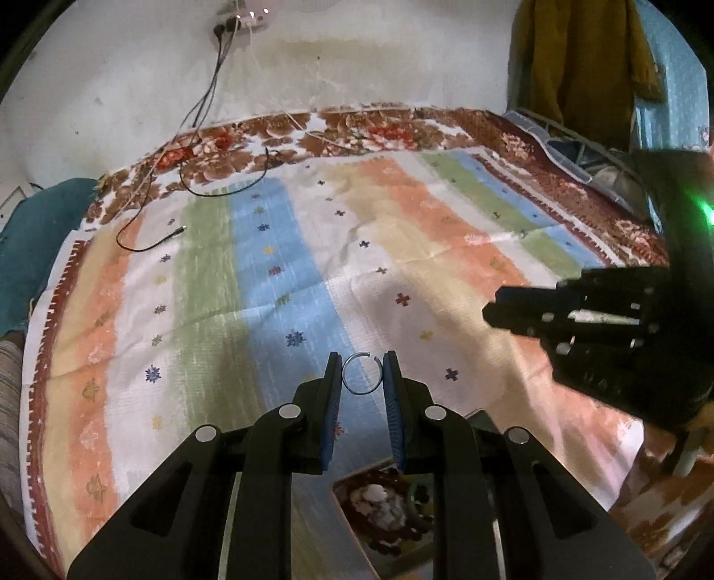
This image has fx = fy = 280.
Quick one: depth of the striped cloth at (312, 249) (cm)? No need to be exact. 41 cm
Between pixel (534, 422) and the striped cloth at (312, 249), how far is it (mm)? 386 mm
